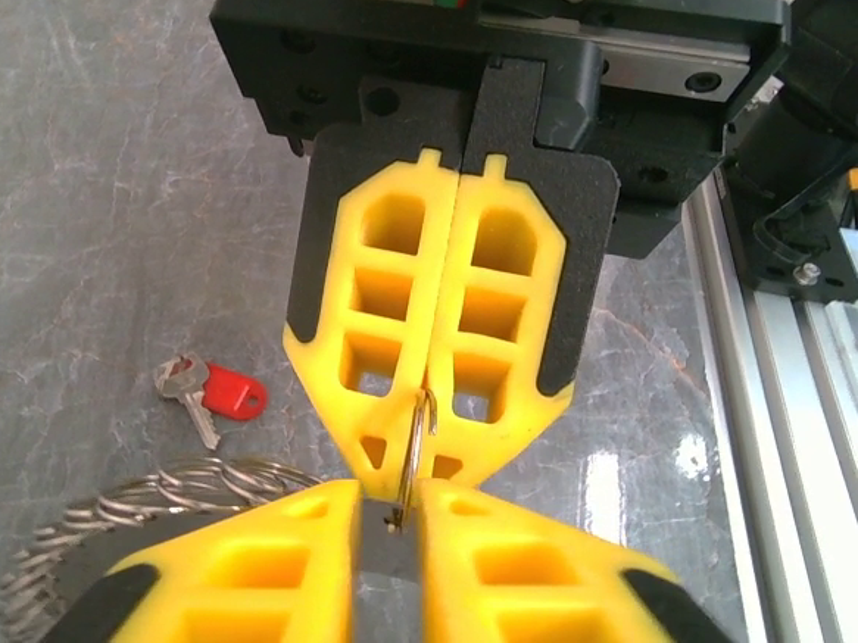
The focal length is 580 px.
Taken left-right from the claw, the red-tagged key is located 74 millimetres left.
